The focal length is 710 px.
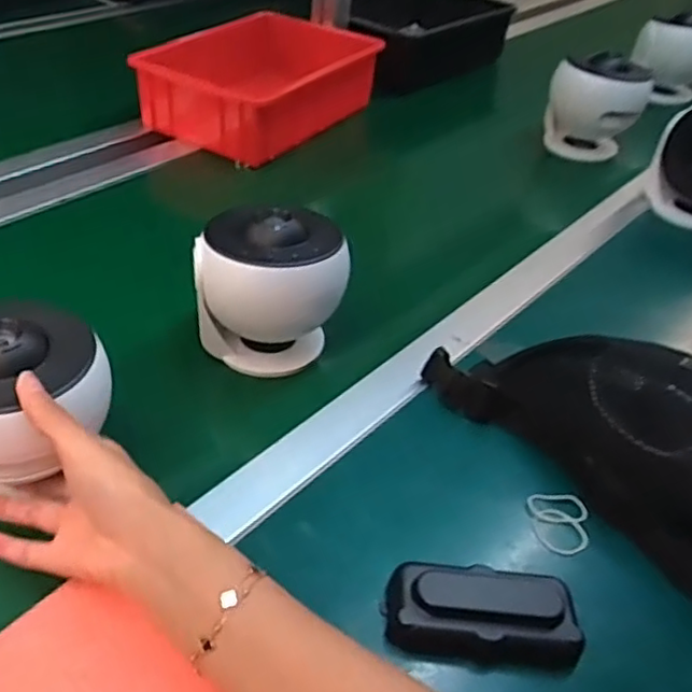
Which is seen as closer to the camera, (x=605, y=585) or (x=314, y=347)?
(x=605, y=585)

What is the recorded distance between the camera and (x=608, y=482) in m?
0.497

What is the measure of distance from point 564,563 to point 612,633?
0.050 metres

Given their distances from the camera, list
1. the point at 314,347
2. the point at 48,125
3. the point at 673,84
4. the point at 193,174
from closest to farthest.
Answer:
the point at 314,347 → the point at 193,174 → the point at 673,84 → the point at 48,125

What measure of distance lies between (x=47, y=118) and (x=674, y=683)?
4.978ft

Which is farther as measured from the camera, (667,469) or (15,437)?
(667,469)

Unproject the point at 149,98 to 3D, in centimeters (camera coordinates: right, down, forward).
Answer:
(-24.4, -30.4, 87.3)

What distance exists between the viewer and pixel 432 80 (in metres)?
1.163

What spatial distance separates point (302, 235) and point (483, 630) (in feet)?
0.989

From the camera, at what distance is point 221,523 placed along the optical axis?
1.504 feet

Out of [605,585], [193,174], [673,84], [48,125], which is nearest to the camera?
[605,585]

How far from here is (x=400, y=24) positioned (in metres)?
1.319

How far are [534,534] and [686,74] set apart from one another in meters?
1.012

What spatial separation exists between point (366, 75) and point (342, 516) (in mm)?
716

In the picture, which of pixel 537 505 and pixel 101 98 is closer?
pixel 537 505

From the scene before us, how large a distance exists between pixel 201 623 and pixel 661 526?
1.014ft

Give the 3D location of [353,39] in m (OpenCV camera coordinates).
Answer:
(0.008, -0.424, 1.009)

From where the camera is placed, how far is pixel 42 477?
39.6 centimetres

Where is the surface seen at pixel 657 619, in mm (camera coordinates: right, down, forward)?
(184, 163, 428)

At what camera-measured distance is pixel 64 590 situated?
379 millimetres

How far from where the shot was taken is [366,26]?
1099 mm

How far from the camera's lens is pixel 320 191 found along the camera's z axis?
1034mm

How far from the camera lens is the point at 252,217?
53.4 cm
